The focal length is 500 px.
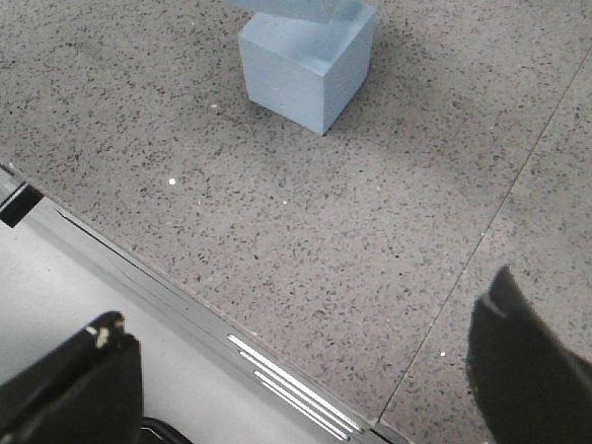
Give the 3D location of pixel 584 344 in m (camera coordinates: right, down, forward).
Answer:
(0.149, 0.063, 0.264)

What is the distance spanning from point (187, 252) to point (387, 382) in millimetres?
132

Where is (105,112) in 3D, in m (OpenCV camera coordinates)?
(-0.129, -0.075, 0.338)

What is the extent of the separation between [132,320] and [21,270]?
0.312m

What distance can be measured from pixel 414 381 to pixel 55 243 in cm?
119.1

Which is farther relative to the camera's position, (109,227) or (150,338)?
(150,338)

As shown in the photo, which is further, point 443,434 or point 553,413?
point 443,434

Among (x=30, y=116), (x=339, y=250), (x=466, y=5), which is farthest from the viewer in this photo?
(x=466, y=5)

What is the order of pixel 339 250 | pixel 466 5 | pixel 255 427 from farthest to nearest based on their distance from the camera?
pixel 255 427
pixel 466 5
pixel 339 250

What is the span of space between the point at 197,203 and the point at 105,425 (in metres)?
0.214

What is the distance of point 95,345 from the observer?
9.6 centimetres

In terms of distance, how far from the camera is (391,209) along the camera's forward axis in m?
0.300

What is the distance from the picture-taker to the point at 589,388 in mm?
78

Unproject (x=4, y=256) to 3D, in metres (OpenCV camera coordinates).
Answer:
(-0.717, 0.086, 1.233)

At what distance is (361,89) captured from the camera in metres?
0.339

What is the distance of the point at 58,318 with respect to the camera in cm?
117.0

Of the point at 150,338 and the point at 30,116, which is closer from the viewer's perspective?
the point at 30,116

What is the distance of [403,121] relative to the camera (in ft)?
1.073

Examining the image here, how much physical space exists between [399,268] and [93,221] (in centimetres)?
18.4

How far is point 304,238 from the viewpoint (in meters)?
0.294

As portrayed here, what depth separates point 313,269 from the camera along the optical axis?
0.937 ft

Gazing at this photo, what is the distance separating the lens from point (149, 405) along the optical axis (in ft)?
3.573
